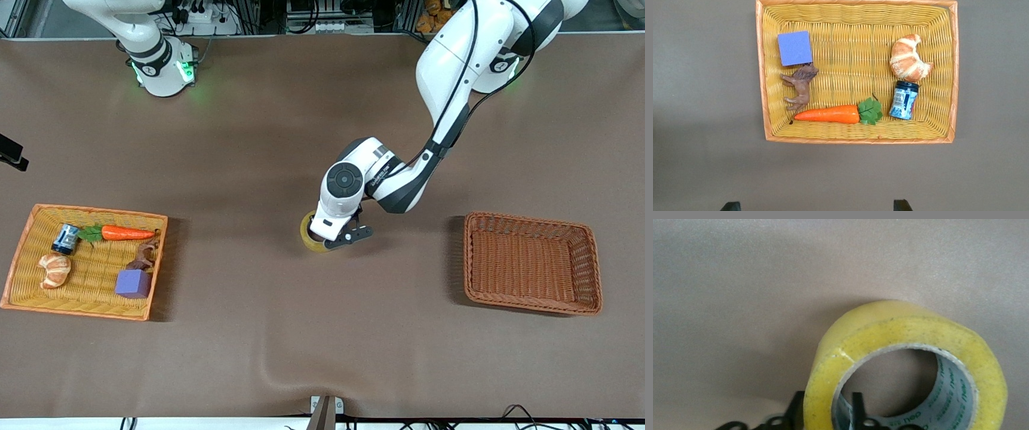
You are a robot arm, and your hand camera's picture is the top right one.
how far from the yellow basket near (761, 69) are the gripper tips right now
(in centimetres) Roughly 40 centimetres
